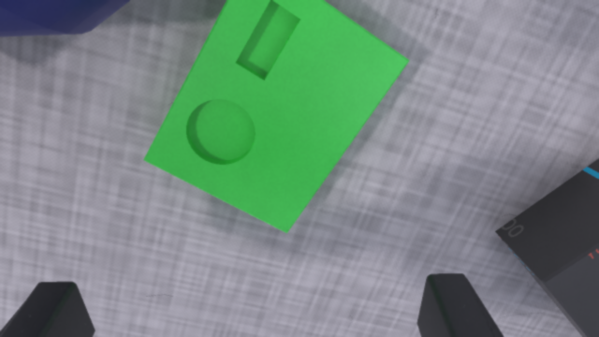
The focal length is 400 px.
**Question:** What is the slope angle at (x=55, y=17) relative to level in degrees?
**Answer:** 65 degrees

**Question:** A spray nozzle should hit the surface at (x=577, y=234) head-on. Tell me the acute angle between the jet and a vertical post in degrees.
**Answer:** 90 degrees

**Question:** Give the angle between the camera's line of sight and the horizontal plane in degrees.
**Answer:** 67 degrees

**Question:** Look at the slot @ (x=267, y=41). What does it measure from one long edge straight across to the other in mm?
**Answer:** 9 mm

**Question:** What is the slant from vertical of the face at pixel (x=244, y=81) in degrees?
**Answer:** 90 degrees

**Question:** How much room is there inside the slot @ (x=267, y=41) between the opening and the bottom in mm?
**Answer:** 5 mm

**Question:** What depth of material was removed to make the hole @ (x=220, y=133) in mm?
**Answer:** 3 mm

